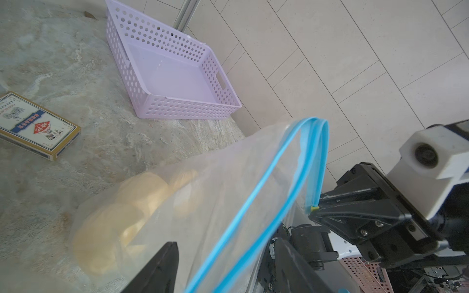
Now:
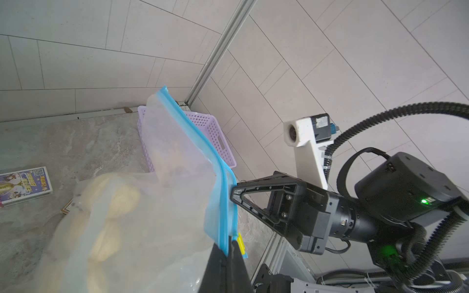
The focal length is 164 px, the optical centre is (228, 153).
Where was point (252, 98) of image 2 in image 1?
[262, 17]
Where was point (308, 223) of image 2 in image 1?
moved
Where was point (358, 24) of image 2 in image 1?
out of view
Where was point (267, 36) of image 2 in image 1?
out of view
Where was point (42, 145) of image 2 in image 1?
out of view
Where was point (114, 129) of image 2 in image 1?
[69, 32]
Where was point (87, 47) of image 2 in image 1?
out of view
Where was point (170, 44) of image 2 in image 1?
out of view
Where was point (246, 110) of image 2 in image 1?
[253, 37]
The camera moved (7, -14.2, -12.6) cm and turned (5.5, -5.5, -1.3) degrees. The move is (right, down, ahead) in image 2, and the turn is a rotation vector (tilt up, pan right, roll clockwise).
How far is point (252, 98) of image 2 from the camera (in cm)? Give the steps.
Same point in image 1: (262, 17)
Lens distortion: small, but non-square pixels can throw off triangulation
Depth ≈ 67.1 cm
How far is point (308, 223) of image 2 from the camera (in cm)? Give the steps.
Same point in image 1: it moved, so can't triangulate
Depth ≈ 18.9 cm
